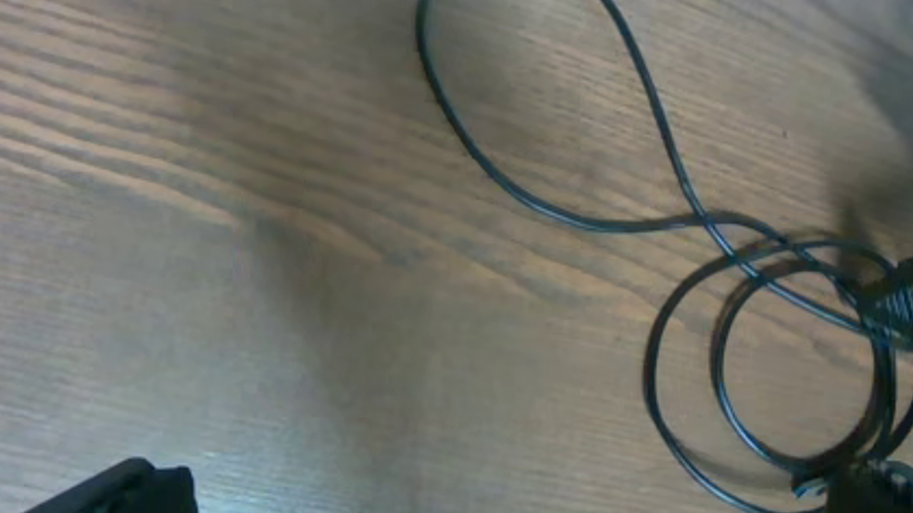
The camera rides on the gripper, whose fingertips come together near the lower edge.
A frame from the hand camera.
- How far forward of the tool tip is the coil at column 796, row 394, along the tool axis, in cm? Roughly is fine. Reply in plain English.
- Along the tool axis, the coil at column 796, row 394 sits beyond the tool tip by 24 cm.
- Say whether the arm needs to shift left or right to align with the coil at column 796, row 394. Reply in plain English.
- Horizontally, the coil at column 796, row 394 is offset from the gripper to the right.
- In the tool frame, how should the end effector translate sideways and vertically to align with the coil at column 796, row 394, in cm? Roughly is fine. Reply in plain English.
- The sideways and vertical offset from the gripper's axis to the coil at column 796, row 394 is 15 cm right and 17 cm down.
